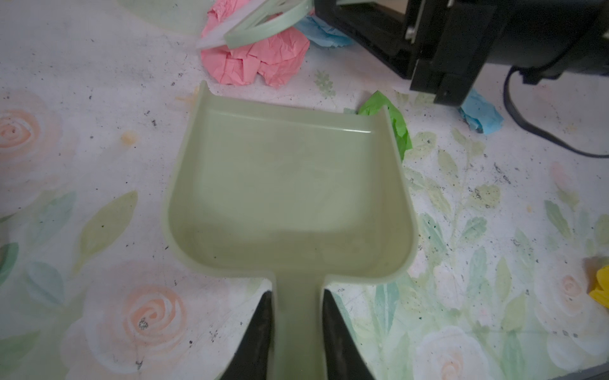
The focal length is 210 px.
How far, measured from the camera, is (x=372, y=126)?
0.15 metres

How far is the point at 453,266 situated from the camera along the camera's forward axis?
0.23m

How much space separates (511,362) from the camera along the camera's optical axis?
0.723ft

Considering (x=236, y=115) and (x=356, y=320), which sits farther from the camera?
(x=356, y=320)

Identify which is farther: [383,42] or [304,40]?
[304,40]

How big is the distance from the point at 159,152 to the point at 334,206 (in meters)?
0.16

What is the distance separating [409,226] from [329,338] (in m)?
0.06

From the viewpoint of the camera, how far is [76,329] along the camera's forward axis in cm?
15.2

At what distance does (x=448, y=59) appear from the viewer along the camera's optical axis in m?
0.10

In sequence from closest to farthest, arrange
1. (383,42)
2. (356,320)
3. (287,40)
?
(383,42), (356,320), (287,40)

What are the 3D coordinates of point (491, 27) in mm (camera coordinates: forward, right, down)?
(90, 82, -61)

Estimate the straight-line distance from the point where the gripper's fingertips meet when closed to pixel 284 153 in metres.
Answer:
0.08

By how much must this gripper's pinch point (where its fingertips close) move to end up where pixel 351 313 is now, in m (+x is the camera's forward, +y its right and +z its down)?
(0.102, 0.050, 0.061)

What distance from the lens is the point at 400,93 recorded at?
0.875ft

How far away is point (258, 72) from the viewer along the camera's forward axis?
22.1cm

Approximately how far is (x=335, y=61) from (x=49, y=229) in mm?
302

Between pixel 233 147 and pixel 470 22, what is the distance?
0.13 meters

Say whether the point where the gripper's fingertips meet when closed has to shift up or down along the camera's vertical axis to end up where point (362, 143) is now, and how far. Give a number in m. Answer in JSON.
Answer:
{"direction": "up", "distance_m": 0.077}

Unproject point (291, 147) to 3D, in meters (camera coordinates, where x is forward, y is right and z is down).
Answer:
(0.142, -0.004, -0.022)

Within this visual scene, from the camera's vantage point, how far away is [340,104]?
0.798 ft

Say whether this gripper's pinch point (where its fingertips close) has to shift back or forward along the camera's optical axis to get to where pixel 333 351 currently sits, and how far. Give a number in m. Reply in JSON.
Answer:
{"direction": "back", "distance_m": 0.030}

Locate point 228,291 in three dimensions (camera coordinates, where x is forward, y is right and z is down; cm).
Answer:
(17.8, -5.7, 8.4)

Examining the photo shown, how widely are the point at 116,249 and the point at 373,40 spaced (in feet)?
0.78

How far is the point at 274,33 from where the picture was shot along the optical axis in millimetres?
141

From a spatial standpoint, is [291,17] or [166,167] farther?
[166,167]

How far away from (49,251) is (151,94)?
0.460ft

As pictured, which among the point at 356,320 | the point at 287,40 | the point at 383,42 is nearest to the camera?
the point at 383,42
